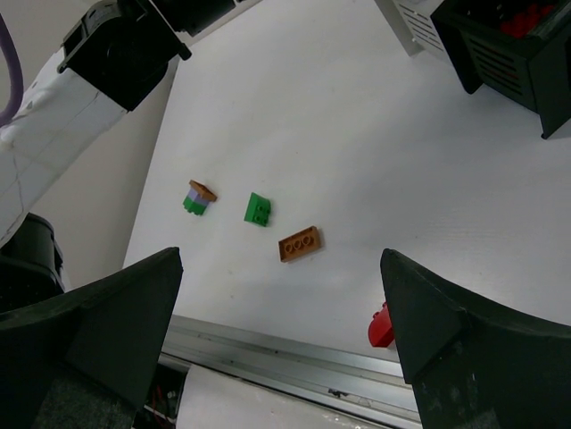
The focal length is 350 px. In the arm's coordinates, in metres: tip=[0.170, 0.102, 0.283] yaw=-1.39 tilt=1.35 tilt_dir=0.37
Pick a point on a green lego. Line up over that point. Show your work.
Green lego: pixel (259, 210)
Spot straight below the gripper: (467, 317)
Error right in the image ~ -0.263 m
Error up in the image ~ 0.176 m
Image right, in the arm's axes = (cos(yaw), sin(yaw)) = (cos(-1.39), sin(-1.39)) = (0.180, -0.984)
Image up, in the arm's axes = (-sin(yaw), cos(yaw)) = (0.984, 0.180)
Move = error right * image right + error up * image up = -0.263 * (0.180, -0.984) + 0.176 * (0.984, 0.180) = (0.126, 0.290) m
Goal = tip + move = (0.170, 0.102) + (0.126, 0.290) = (0.296, 0.392) m
Length of the move = sqrt(0.126**2 + 0.290**2) = 0.316 m
Already lined up (within 0.02 m)? 0.316 >= 0.02, so no
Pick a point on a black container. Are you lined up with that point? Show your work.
Black container: pixel (526, 69)
Spot straight below the gripper: (467, 317)
Error right in the image ~ 0.104 m
Error up in the image ~ 0.165 m
Image right, in the arm's axes = (cos(yaw), sin(yaw)) = (cos(-1.39), sin(-1.39)) = (0.180, -0.984)
Image up, in the arm's axes = (-sin(yaw), cos(yaw)) = (0.984, 0.180)
Move = error right * image right + error up * image up = 0.104 * (0.180, -0.984) + 0.165 * (0.984, 0.180) = (0.181, -0.073) m
Goal = tip + move = (0.170, 0.102) + (0.181, -0.073) = (0.351, 0.029) m
Length of the move = sqrt(0.181**2 + (-0.073)**2) = 0.195 m
Lined up (within 0.02 m)? 0.195 >= 0.02, so no
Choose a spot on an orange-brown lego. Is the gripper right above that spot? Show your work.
Orange-brown lego: pixel (302, 243)
Spot straight below the gripper: (467, 317)
Error right in the image ~ -0.194 m
Error up in the image ~ 0.113 m
Image right, in the arm's axes = (cos(yaw), sin(yaw)) = (cos(-1.39), sin(-1.39)) = (0.180, -0.984)
Image up, in the arm's axes = (-sin(yaw), cos(yaw)) = (0.984, 0.180)
Move = error right * image right + error up * image up = -0.194 * (0.180, -0.984) + 0.113 * (0.984, 0.180) = (0.076, 0.211) m
Goal = tip + move = (0.170, 0.102) + (0.076, 0.211) = (0.246, 0.313) m
Length of the move = sqrt(0.076**2 + 0.211**2) = 0.224 m
Lined up (within 0.02 m)? 0.224 >= 0.02, so no
